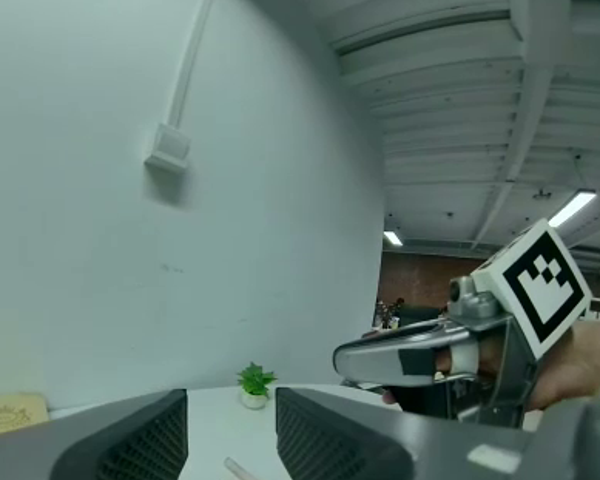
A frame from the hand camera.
how far is the point at (167, 281) from the point at (293, 74) in real life
Answer in mm. Just the number.
981
In this picture, how far from the camera is the point at (167, 281) in mm? Just the number.
457
Tell me how far into the scene the point at (162, 114) sits, measured from the camera. Answer in mm. Just the number.
454
In this picture, how far from the camera is the point at (261, 252) in mm? Just the number.
734
